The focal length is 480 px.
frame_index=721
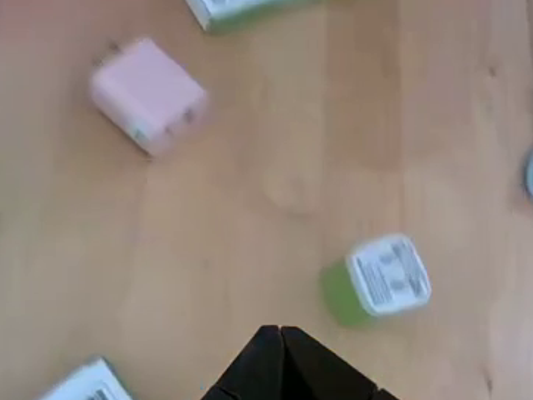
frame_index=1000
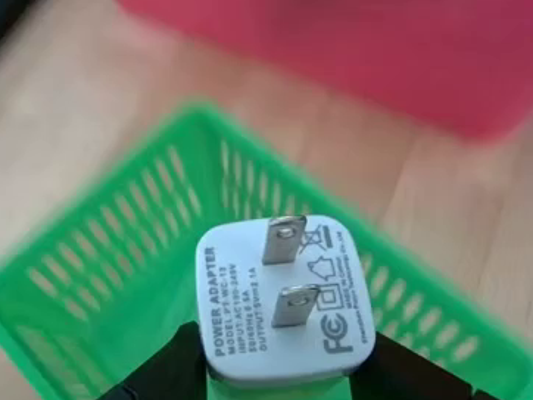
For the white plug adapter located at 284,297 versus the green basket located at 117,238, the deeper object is the green basket.
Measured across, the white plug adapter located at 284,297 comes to 32 mm.
